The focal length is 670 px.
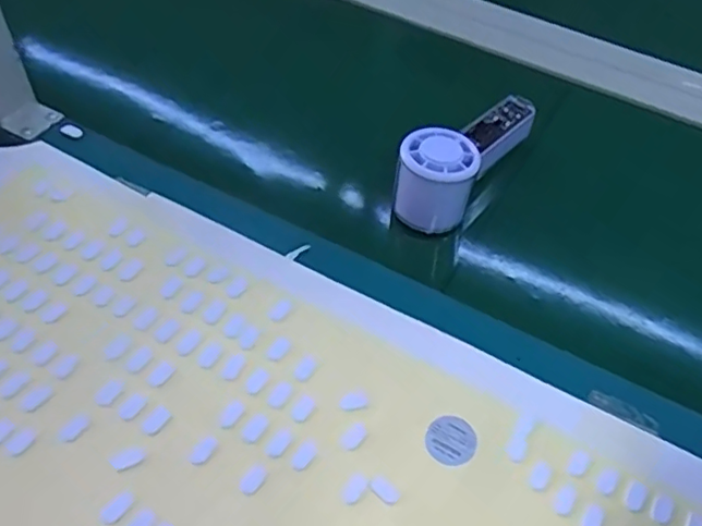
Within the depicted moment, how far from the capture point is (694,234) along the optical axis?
0.764 metres

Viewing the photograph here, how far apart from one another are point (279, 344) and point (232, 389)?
41mm

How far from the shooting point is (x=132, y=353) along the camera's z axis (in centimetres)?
41.8

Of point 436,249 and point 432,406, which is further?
point 436,249

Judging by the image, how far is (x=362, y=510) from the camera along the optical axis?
1.184ft

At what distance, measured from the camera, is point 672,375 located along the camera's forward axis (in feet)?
1.447

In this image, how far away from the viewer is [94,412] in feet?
1.296

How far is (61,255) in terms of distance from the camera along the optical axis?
1.535 feet

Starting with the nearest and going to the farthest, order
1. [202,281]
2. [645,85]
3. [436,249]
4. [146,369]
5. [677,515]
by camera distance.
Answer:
[677,515] < [146,369] < [202,281] < [436,249] < [645,85]

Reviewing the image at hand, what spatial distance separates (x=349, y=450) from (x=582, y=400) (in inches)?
5.89

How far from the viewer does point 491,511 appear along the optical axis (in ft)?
1.193

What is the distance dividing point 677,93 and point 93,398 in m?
0.637

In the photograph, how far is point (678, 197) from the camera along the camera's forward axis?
0.754m

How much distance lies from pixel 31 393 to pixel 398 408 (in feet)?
0.713

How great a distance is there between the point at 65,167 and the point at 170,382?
0.701 feet

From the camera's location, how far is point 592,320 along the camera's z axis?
0.463m

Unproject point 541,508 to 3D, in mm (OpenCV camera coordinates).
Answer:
(106, 137, 364)

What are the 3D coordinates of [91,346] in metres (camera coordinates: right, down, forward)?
(-0.162, 0.052, 0.419)

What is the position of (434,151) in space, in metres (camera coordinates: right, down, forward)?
(0.060, -0.080, 0.479)

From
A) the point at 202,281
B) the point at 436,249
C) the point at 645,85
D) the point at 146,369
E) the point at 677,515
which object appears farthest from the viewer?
the point at 645,85

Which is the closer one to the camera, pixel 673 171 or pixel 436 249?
pixel 436 249

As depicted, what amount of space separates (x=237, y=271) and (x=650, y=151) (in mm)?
516

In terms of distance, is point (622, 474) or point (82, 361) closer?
point (622, 474)
